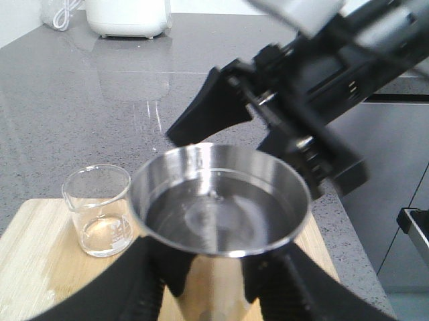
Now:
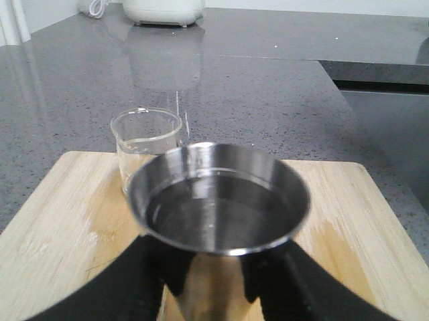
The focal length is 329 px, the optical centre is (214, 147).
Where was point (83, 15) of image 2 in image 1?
[47, 27]
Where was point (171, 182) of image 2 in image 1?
moved
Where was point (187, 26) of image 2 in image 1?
[153, 37]
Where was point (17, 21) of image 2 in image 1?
out of view
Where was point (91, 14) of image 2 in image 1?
[55, 26]
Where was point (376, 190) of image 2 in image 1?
[314, 225]
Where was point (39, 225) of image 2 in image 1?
[1, 285]
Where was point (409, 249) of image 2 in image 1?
hidden
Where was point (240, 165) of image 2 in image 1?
moved
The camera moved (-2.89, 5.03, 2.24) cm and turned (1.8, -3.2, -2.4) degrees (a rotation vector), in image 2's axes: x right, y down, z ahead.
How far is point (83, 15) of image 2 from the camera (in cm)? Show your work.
Match in image 1: (47, 27)
Lens distortion: small
Corrected for the turn = (47, 27) rotated by (-1.8, 3.2, 2.4) degrees = (76, 35)
Shift in y = 35 − 15 = 20 px
Pixels from centre = 35 − 147 = -112 px
Depth = (focal length × move down − pixels from centre × move ahead) / shift = (329 × 5.03 − (-112) × 2.24) / 20 = (1654.87 − (-250.88)) / 20 = 1905.75 / 20 = 95.3 cm
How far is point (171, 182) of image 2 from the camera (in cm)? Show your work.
Match in image 1: it moved, so can't triangulate
Depth ≈ 10.6 cm
